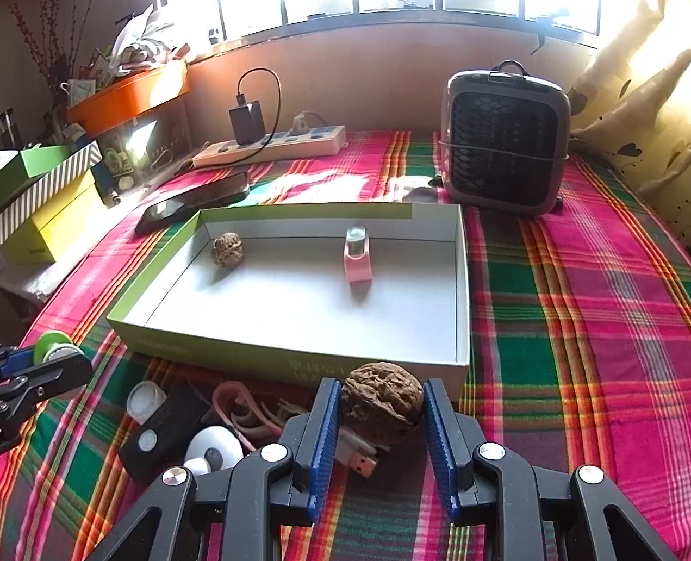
**Question:** What's the length of the vector from the spot at <626, 116> to the spot at <324, 216>?
a) 22.7 centimetres
b) 46.6 centimetres
**Answer:** b)

**Question:** Looking at this photo, what's the depth of the spot at <369, 215>?
a) 51.8 centimetres
b) 26.5 centimetres
c) 101.4 centimetres
**Answer:** b)

**Question:** I need the actual distance from the spot at <101, 381> to the spot at <169, 72>, not the on-screen one.
a) 58.2 centimetres
b) 32.1 centimetres
**Answer:** a)

**Question:** From this vantage point, how far off is the spot at <101, 381>?
a) 11.4 centimetres
b) 37.0 centimetres
c) 20.5 centimetres
d) 66.8 centimetres
**Answer:** c)

**Question:** distance from camera to the spot at <169, 72>?
a) 99.4 centimetres
b) 49.3 centimetres
c) 24.5 centimetres
**Answer:** b)

